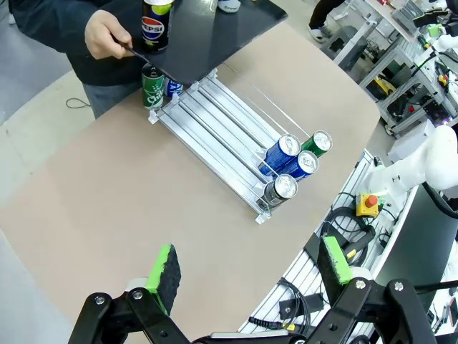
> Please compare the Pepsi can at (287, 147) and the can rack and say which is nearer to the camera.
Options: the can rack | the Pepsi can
the Pepsi can
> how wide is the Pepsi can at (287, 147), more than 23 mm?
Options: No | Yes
Yes
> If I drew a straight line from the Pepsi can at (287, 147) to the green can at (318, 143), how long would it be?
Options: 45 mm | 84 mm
84 mm
